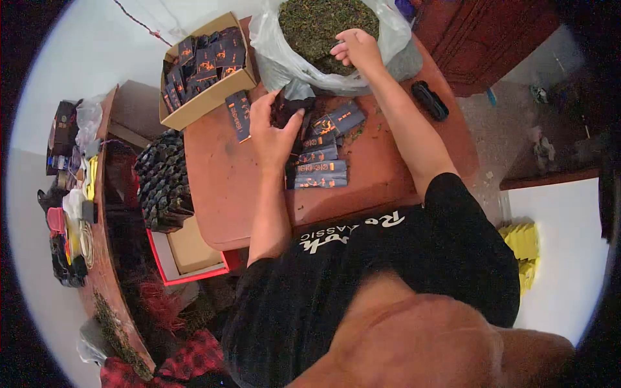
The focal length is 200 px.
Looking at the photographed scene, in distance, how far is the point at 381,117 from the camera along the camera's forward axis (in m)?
0.408

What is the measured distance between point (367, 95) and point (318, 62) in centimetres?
13.3

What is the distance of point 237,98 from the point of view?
1.421 ft

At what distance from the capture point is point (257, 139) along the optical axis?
328mm

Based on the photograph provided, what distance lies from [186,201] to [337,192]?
0.463 m

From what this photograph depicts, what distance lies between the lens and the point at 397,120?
1.053 feet

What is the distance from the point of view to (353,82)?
349 millimetres

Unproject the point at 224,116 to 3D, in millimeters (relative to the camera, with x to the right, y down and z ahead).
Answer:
(-232, -203, 466)

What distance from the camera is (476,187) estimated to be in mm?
1192

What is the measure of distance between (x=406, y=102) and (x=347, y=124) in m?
0.137

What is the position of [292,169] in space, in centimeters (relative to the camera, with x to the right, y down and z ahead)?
(-4.1, -5.1, 42.2)

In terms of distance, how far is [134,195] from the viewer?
0.560 m

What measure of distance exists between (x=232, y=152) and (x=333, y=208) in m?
0.278

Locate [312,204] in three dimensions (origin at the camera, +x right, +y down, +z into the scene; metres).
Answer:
(0.002, 0.024, 0.424)

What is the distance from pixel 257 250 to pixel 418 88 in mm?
544

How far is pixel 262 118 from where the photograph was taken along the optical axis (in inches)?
12.30

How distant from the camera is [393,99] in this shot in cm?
30.0
